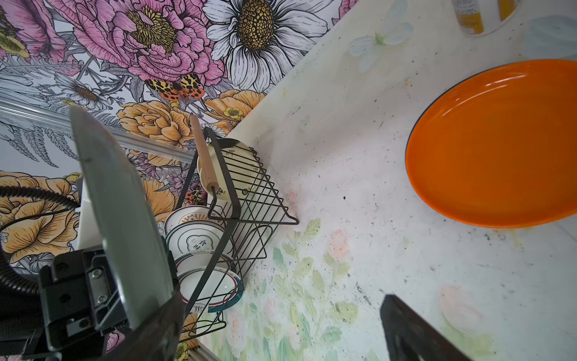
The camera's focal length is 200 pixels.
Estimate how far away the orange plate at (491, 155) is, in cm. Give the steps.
True size ≈ 15.2 cm
Edges: (491, 69), (491, 227)
Apparent size = 227 - 69 = 158 px
Depth = focal length · true size / apparent size = 200 · 15.2 / 158 = 19.2 cm
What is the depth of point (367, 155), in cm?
32.1
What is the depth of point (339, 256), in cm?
33.2
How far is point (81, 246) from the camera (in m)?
0.198
